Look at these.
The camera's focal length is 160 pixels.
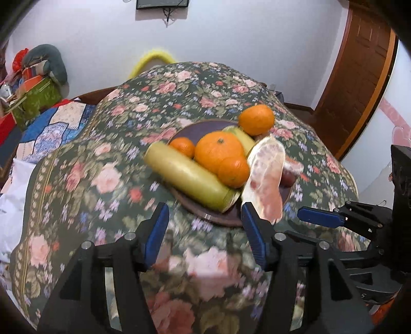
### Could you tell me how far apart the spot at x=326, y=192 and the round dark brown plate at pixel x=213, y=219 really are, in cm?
That's roughly 21.0 centimetres.

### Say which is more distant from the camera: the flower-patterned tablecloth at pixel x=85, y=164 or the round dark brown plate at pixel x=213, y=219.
The flower-patterned tablecloth is further.

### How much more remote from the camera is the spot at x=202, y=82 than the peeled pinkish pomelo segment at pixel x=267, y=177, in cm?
My estimate is 29.9 centimetres.

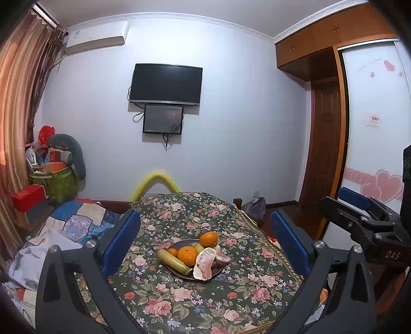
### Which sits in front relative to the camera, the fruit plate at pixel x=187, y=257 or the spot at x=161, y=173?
The closer one is the fruit plate at pixel x=187, y=257.

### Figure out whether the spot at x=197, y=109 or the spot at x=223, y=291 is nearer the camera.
The nearer one is the spot at x=223, y=291.

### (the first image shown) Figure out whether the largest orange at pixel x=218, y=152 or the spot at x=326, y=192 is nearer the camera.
The largest orange at pixel x=218, y=152 is in front.

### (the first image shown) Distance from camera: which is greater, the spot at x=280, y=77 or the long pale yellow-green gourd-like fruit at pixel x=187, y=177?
I'd go with the spot at x=280, y=77.

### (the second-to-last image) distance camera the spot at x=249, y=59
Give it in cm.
125.5 centimetres or so.

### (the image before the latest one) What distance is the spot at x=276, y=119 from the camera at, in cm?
Looks like 38.6 centimetres.

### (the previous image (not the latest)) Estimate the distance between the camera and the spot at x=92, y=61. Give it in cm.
85.8 centimetres, roughly.

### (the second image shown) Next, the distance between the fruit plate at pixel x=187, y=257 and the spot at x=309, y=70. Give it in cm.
It's about 238.9 centimetres.

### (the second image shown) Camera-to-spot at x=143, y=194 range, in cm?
That's 163.7 centimetres.

